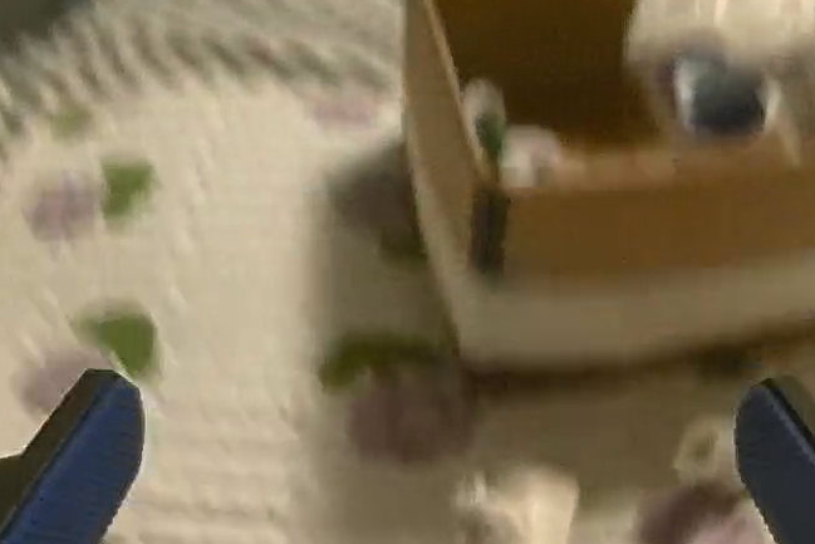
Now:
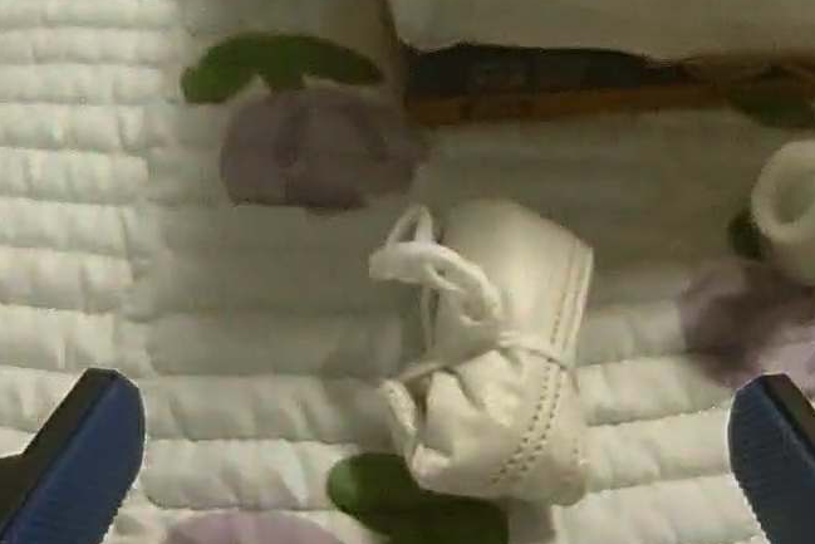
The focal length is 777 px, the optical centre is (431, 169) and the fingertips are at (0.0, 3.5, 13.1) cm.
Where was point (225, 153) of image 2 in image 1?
[351, 423]
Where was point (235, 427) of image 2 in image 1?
out of view
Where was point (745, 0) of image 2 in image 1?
[690, 315]
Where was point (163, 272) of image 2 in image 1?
[316, 499]
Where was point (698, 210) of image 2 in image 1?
[657, 450]
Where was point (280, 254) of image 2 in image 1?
[391, 487]
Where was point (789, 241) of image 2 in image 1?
[710, 474]
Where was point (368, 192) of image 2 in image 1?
[444, 450]
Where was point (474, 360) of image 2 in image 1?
out of view
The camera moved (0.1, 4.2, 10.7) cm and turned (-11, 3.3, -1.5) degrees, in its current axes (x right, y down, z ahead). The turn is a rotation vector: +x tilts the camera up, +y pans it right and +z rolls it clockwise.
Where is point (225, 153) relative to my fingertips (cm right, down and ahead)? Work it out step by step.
In image 1: (351, 423)
Lens distortion: too large to triangulate
Depth ≈ 18.0 cm
Right of the camera = (x - centre x) * depth / focal length = (225 - 431) * 18.0 / 777 = -4.8 cm
Down from the camera = (y - centre y) * depth / focal length = (153 - 169) * 18.0 / 777 = -0.4 cm
From the fingertips = (right, down, depth) - fingertips = (-4.8, -0.4, 18.0) - (0.0, 3.5, 13.1) = (-4.8, -3.9, 4.9) cm
Would closing now pinch that exact spot? no
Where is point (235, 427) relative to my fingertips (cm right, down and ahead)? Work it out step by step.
In image 1: out of view, so can't triangulate
Depth ≈ 14.1 cm
Right of the camera ≈ -3.8 cm
Down from the camera ≈ 5.0 cm
From the fingertips = (right, down, depth) - fingertips = (-3.8, 5.0, 14.1) - (0.0, 3.5, 13.1) = (-3.8, 1.5, 1.0) cm
Would closing now pinch that exact spot? maybe
